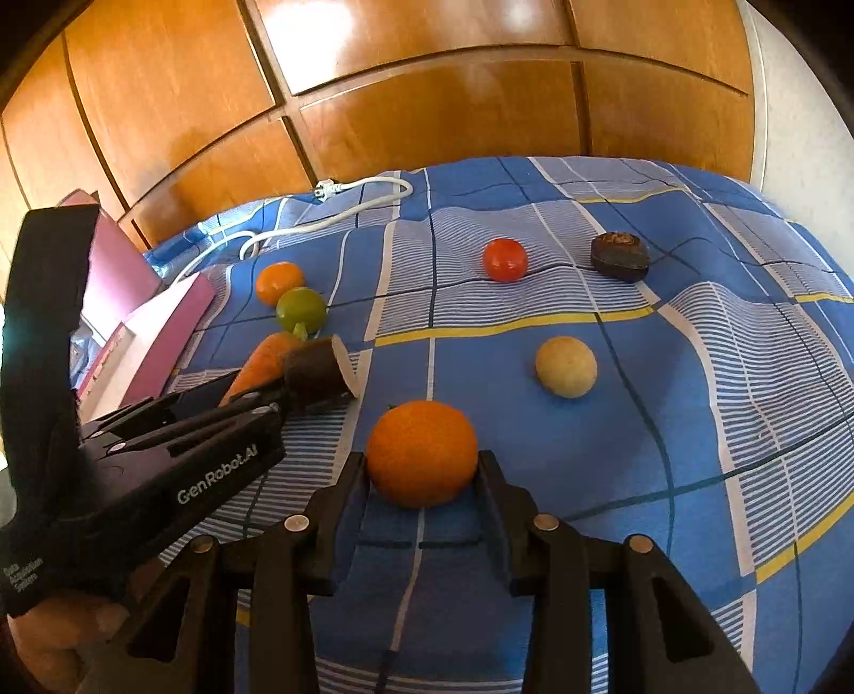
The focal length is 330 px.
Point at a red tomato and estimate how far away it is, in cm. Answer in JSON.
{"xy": [505, 259], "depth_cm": 18.5}
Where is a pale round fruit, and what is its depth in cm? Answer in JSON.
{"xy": [566, 367], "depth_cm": 12.4}
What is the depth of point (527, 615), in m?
0.079
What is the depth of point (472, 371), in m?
0.156
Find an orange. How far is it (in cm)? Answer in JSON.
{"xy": [422, 454], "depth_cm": 10.1}
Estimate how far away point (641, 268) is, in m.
0.160
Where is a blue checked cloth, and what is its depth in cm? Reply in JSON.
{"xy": [667, 427], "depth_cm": 10.0}
